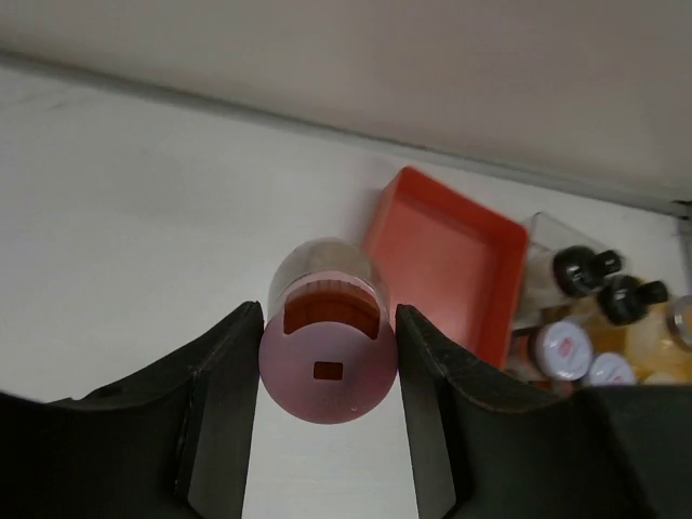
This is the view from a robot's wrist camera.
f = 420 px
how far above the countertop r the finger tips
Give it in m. 0.307 metres
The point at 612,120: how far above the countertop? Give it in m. 0.120 metres
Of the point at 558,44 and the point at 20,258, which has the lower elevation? The point at 20,258
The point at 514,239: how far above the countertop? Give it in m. 0.040 metres
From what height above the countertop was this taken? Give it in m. 0.451 metres
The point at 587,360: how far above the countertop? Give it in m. 0.097 metres
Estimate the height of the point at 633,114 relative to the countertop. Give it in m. 0.138 metres
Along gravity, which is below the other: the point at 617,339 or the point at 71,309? The point at 71,309
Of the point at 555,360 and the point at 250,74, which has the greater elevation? The point at 555,360
